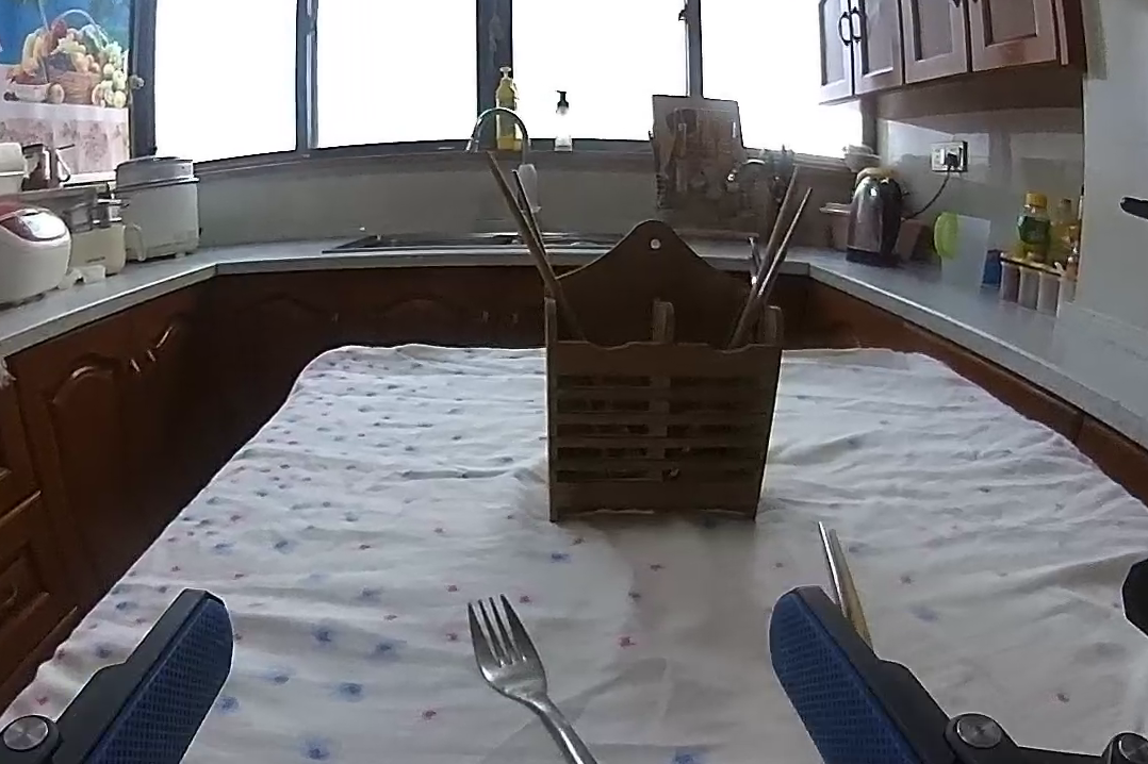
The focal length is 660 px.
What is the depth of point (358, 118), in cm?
206.3
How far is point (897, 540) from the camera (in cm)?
37.0
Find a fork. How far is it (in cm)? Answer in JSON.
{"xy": [505, 653], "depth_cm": 29.1}
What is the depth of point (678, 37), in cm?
190.1
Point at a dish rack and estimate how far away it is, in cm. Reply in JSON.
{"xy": [659, 418], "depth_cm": 39.7}
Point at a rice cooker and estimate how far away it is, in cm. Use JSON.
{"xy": [157, 187], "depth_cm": 161.3}
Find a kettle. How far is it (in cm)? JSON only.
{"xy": [878, 202], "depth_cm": 135.9}
